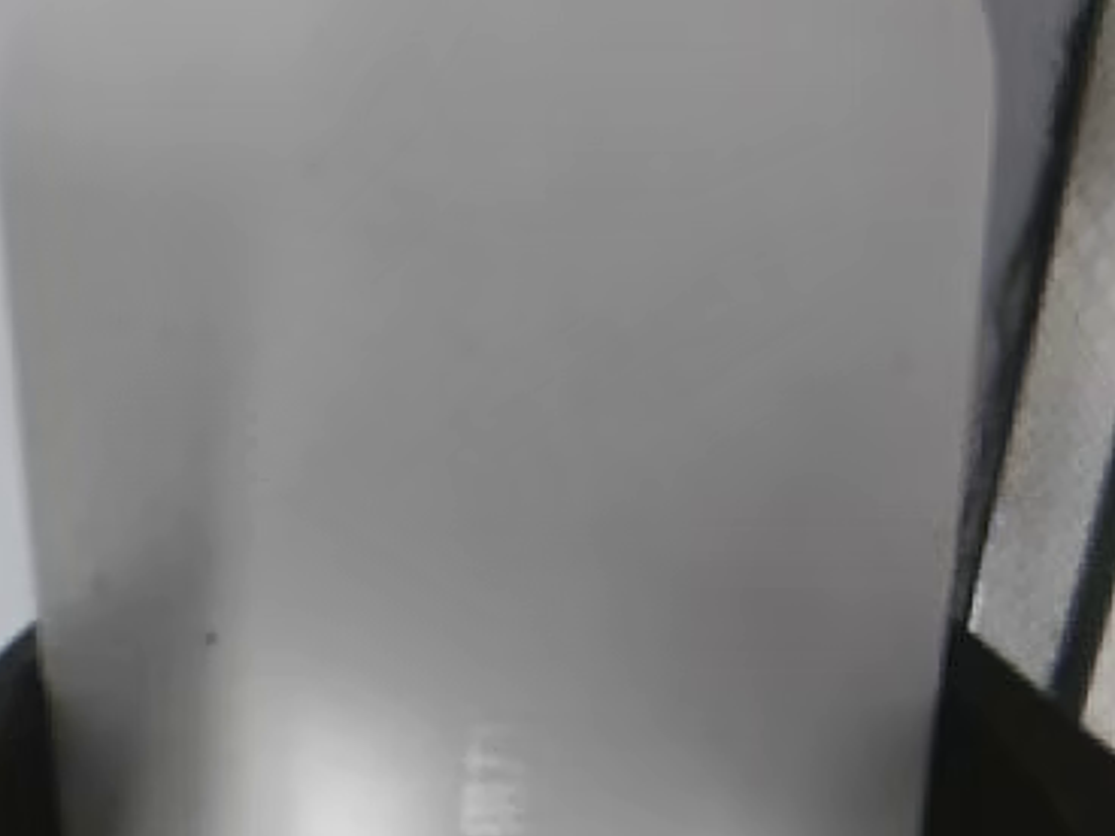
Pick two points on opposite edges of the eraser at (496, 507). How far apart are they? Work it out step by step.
Real size ≈ 6.1 cm
Endpoints: (34, 507), (958, 507)
Size in pixels = 958 - 34 = 924 px
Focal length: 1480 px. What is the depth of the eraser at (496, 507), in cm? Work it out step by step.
Depth = focal length * real size / size in pixels = 1480 * 6.1 / 924 = 9.8 cm
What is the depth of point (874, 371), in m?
0.096
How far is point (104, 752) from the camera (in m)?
0.101
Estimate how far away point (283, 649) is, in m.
0.099
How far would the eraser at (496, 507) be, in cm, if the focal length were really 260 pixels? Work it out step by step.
Depth = focal length * real size / size in pixels = 260 * 6.1 / 924 = 1.7 cm
